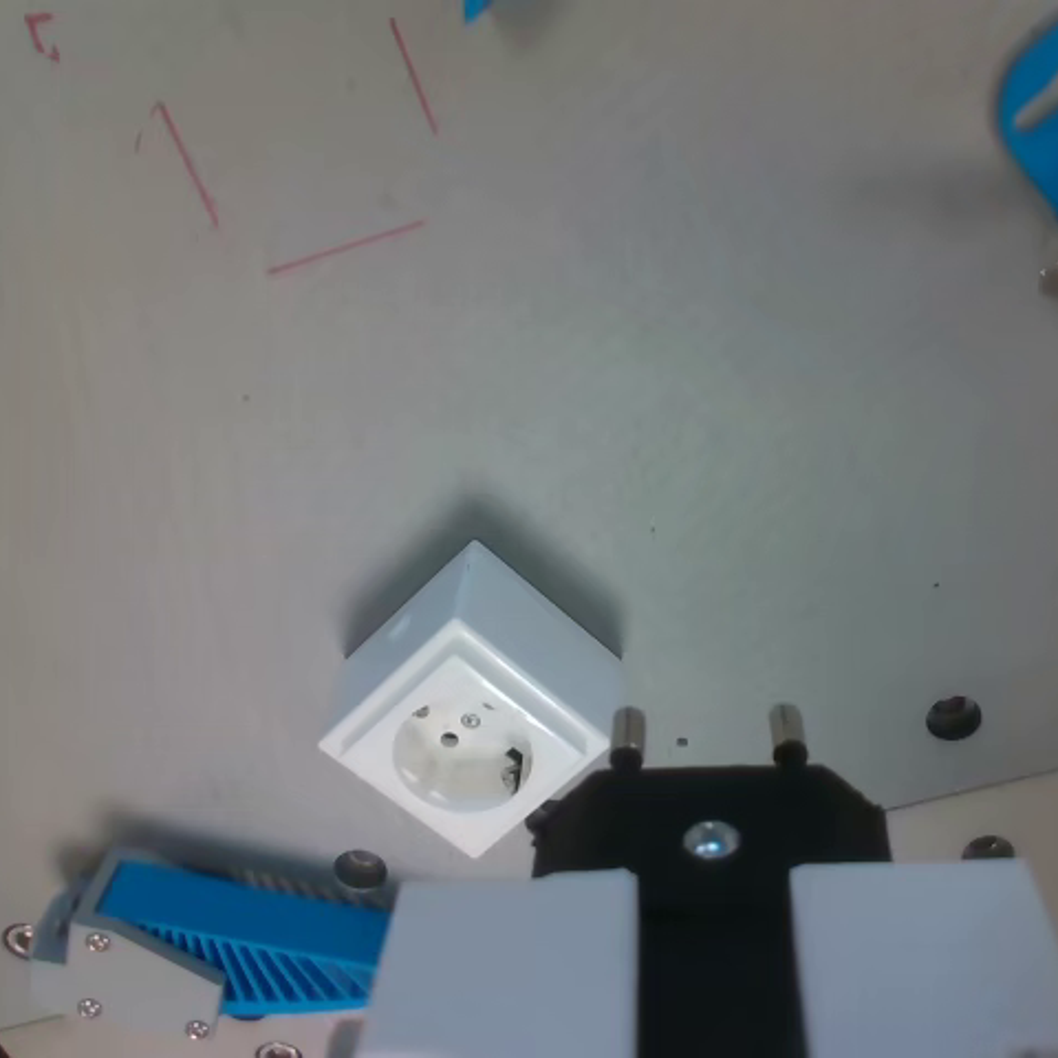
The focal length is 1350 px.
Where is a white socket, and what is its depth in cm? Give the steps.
Position in the image: (479, 699)
Opposite edges: (395, 801), (556, 608)
Size in pixels = √((556 - 395)² + (801 - 608)²) = 251 px
Physical size ≈ 7.3 cm
Distance from the camera = focal length · physical size / size in pixels = 1350 · 7.3 / 251 = 39.3 cm
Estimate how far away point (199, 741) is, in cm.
44.2
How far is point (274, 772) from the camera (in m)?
0.448
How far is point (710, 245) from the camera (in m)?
0.364
